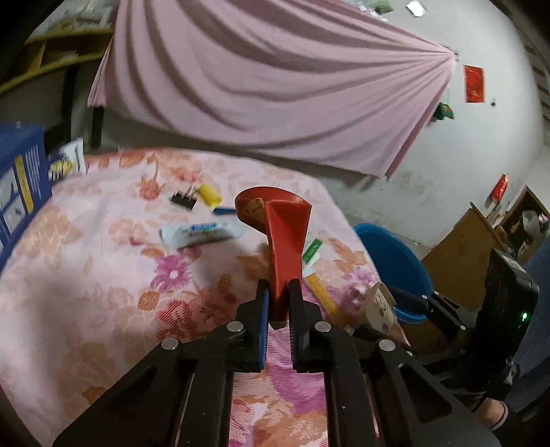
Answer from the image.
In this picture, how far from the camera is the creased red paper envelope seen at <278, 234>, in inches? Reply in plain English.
The camera's distance to the creased red paper envelope seen at <278, 234> comes out to 4.8 in.
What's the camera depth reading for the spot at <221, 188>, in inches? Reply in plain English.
The image puts the spot at <221, 188> at a depth of 10.1 in.
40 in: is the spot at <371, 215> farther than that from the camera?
yes
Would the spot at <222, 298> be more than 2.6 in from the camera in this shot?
yes
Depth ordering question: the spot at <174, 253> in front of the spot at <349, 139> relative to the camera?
yes
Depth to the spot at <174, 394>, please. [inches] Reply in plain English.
From where the picture was taken, the spot at <174, 394> is about 1.7 in away.
